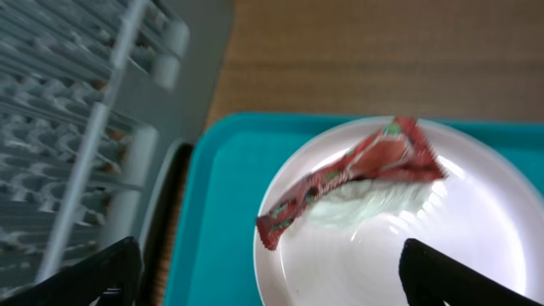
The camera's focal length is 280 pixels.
Q: Report fingertip-to-white plate at x=331, y=266 range. Report lengths in centimeters.
A: 12.9
Q: How far into the scene is the teal tray at x=246, y=147, counting from the camera, in centimeters?
A: 25.6
Q: Is the teal tray at x=246, y=147 left or right of the robot hand?
A: left
